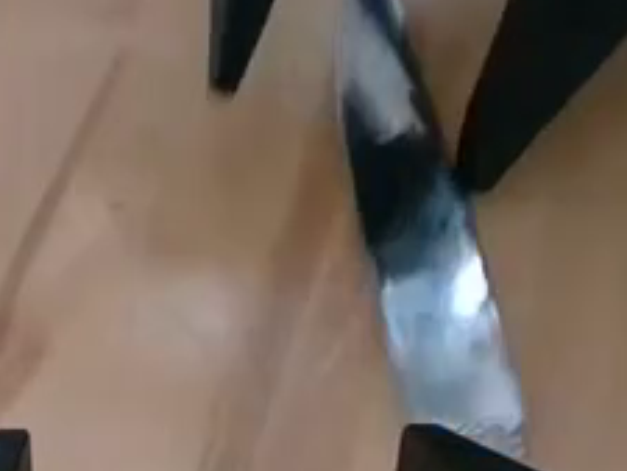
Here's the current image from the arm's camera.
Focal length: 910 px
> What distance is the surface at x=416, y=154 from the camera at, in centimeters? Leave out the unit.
18.4
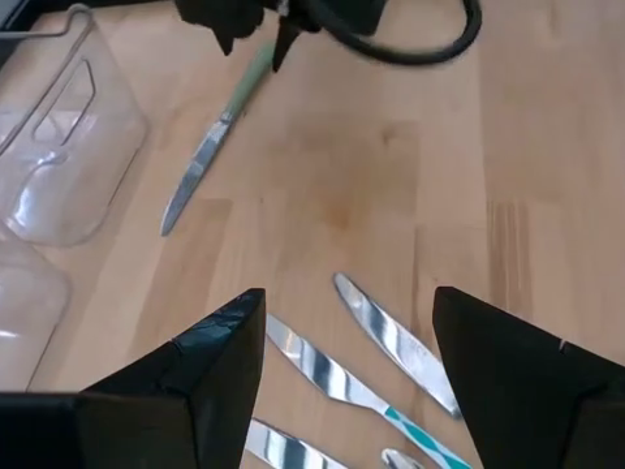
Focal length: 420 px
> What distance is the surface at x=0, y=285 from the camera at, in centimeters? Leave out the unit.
33.6
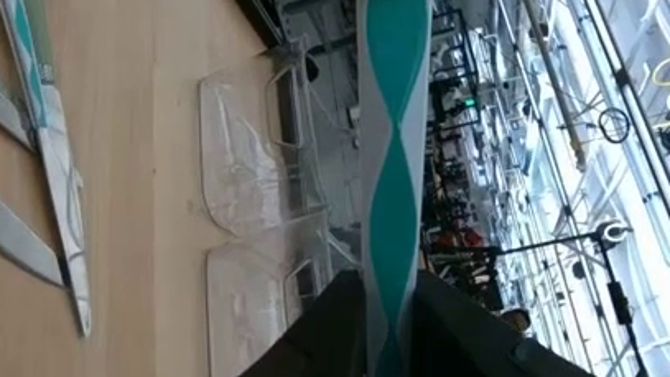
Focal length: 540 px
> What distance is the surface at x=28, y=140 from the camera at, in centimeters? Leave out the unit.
26.5
